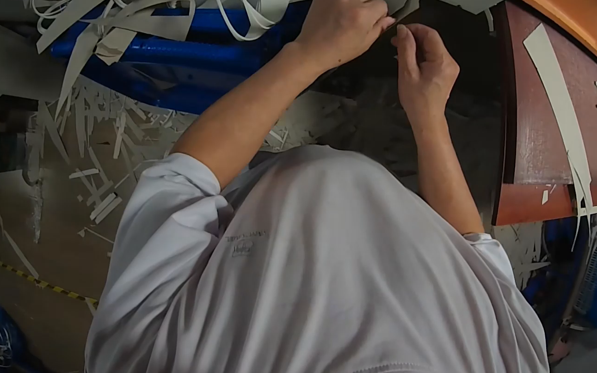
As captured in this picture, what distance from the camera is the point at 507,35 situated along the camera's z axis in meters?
0.412

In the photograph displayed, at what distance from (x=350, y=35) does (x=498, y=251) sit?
33.1 centimetres

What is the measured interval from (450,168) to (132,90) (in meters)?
0.926

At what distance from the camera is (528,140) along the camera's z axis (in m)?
0.429

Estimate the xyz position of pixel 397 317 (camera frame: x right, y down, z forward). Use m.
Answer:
(0.063, 0.087, 0.164)

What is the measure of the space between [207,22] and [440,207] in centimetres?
45.3

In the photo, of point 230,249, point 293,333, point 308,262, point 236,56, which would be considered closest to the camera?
point 293,333

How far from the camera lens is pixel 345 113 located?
1356 millimetres

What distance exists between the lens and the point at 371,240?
0.222 metres

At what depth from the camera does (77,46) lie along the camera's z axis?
32.4 cm

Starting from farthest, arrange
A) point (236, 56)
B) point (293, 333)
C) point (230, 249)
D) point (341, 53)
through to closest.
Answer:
point (236, 56)
point (341, 53)
point (230, 249)
point (293, 333)

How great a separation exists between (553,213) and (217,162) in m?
0.767

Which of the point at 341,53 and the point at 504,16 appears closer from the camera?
the point at 341,53

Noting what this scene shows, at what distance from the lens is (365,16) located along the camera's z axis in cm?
25.5

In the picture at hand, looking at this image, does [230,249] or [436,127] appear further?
[436,127]

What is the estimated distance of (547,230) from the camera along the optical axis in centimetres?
156.6

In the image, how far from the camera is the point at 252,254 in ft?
0.688

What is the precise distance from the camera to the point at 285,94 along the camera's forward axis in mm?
301

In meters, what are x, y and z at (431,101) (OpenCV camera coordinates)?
(0.153, -0.096, 0.290)

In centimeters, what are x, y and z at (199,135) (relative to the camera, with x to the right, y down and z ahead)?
(-10.9, -5.5, 29.6)

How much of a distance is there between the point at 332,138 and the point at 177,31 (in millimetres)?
1101

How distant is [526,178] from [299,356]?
56.3 cm

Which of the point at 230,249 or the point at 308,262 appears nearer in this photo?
the point at 308,262
